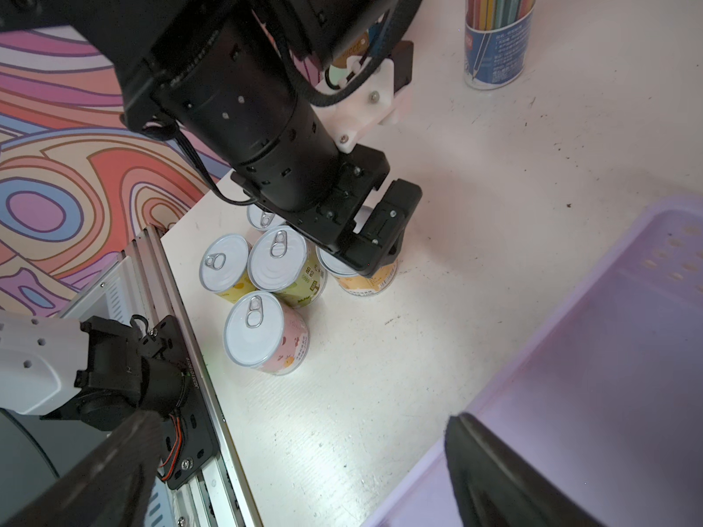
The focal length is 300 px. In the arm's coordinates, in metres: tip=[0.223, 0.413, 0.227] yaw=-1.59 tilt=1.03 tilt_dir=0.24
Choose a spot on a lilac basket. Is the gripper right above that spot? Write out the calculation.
Lilac basket: at (630, 364)
Going straight down, the gripper lands at: (400, 437)
Error right in the picture ≈ 0.178 m
Error up in the picture ≈ 0.047 m
Picture right, in the arm's axes = (cos(yaw), sin(yaw)) = (cos(-1.59), sin(-1.59)) = (-0.019, -1.000)
Picture up, in the arm's axes = (-sin(yaw), cos(yaw)) = (1.000, -0.019)
Move = error right × picture right + error up × picture up = 0.178 × (-0.019, -1.000) + 0.047 × (1.000, -0.019) = (0.044, -0.179) m
Goal = tip + move = (0.223, 0.413) + (0.044, -0.179) = (0.267, 0.234) m
Length of the move = √(0.044² + (-0.179)²) = 0.184 m
Lined up (within 0.02 m)? 0.184 ≥ 0.02, so no
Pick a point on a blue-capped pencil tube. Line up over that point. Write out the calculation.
Blue-capped pencil tube: at (494, 45)
Going straight down, the gripper lands at: (400, 437)
Error right in the picture ≈ 0.161 m
Error up in the picture ≈ 0.359 m
Picture right, in the arm's axes = (cos(yaw), sin(yaw)) = (cos(-1.59), sin(-1.59)) = (-0.019, -1.000)
Picture up, in the arm's axes = (-sin(yaw), cos(yaw)) = (1.000, -0.019)
Move = error right × picture right + error up × picture up = 0.161 × (-0.019, -1.000) + 0.359 × (1.000, -0.019) = (0.356, -0.168) m
Goal = tip + move = (0.223, 0.413) + (0.356, -0.168) = (0.579, 0.245) m
Length of the move = √(0.356² + (-0.168)²) = 0.394 m
Lined up to begin with (within 0.02 m)? 0.394 ≥ 0.02, so no
